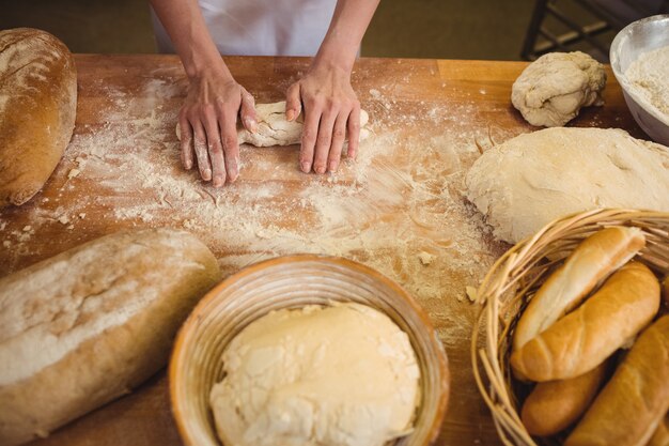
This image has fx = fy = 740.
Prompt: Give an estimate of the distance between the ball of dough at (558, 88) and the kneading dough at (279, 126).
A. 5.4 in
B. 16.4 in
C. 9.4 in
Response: B.

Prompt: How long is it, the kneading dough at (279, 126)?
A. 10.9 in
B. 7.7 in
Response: A.

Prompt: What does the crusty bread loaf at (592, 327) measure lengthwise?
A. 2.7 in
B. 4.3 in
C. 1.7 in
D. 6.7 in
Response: D.

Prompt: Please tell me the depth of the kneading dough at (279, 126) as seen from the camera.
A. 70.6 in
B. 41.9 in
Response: B.

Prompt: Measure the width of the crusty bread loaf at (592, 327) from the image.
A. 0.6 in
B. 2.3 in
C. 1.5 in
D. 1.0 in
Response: B.

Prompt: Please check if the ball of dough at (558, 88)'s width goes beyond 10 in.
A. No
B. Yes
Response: A.

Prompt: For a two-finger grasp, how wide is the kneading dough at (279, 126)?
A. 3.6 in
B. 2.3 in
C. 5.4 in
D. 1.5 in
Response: B.

